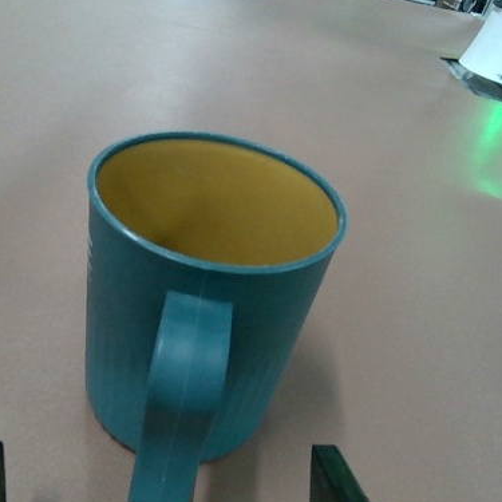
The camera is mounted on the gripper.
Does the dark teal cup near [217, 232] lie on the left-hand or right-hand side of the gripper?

right

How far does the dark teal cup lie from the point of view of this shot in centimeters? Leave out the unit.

21.0

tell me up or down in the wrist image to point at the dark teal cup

up

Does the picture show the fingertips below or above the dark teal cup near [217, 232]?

below

